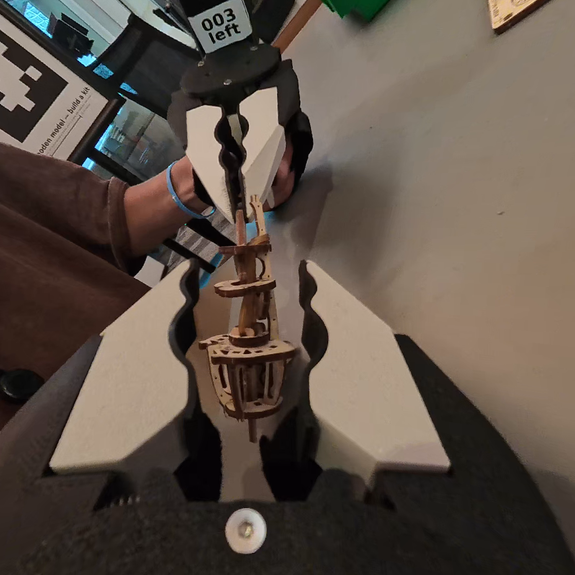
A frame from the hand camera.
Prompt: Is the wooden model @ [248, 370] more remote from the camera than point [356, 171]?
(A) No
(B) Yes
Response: (A) No

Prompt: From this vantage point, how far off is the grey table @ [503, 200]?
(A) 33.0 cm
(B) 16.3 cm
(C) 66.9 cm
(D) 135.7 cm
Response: (B) 16.3 cm

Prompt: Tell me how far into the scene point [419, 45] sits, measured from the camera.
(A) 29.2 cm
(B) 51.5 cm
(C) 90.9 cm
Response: (A) 29.2 cm

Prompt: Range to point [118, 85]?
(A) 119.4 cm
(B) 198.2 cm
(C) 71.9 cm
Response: (A) 119.4 cm

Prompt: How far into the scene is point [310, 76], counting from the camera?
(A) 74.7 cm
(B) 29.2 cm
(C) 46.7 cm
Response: (C) 46.7 cm

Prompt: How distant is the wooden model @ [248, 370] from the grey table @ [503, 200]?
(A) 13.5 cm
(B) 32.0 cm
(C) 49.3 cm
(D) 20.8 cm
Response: (A) 13.5 cm

